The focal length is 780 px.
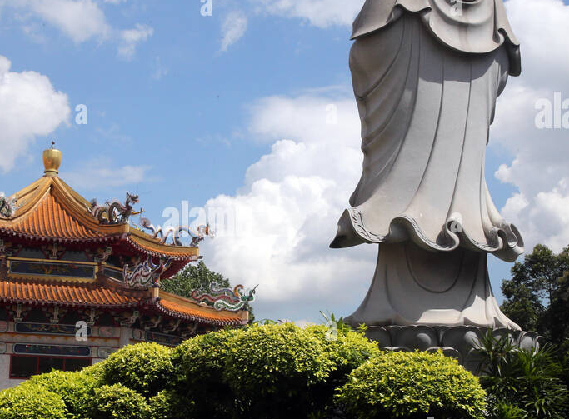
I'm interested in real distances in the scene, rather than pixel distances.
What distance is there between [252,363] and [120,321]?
16.0 m

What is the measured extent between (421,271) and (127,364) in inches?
177

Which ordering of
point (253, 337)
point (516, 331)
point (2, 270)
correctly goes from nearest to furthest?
point (253, 337)
point (516, 331)
point (2, 270)

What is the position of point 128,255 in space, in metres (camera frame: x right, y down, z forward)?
(-5.25, 1.54, 25.97)

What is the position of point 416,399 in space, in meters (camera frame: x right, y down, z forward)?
(1.36, 1.97, 8.15)

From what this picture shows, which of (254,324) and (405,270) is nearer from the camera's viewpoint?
(254,324)

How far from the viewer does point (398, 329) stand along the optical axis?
36.0 feet

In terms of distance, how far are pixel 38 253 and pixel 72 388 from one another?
1453cm

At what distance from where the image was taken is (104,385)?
10184mm

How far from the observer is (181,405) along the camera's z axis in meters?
9.53

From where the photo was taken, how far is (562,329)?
98.0ft

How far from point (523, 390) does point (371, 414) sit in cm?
185

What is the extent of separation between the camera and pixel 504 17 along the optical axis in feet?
42.6

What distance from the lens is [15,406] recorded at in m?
9.75

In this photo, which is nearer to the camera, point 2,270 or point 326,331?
point 326,331

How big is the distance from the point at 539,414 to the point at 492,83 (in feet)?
19.1

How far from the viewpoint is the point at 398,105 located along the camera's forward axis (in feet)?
40.3

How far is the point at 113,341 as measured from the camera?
23.8 meters

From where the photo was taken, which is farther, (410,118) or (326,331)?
(410,118)

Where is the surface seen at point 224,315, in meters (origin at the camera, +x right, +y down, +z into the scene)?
(-2.13, 3.74, 27.41)

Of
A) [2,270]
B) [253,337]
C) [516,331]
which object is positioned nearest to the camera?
[253,337]

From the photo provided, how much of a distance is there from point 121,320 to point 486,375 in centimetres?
1624

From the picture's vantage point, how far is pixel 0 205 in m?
23.7
